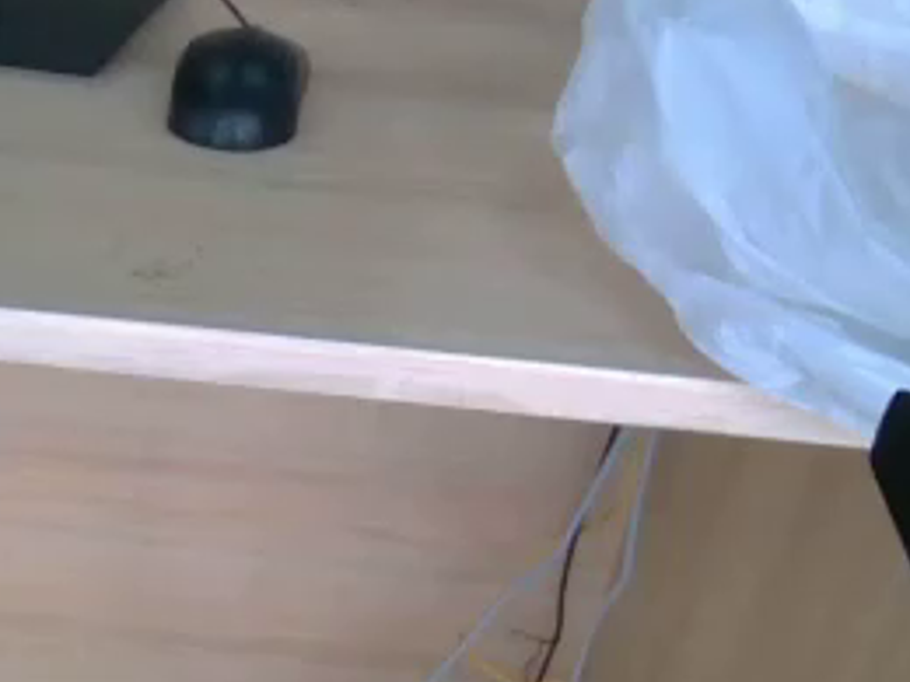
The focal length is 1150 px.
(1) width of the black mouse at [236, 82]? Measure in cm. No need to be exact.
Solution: ~5 centimetres
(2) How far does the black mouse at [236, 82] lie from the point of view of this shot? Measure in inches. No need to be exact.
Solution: ~16 inches
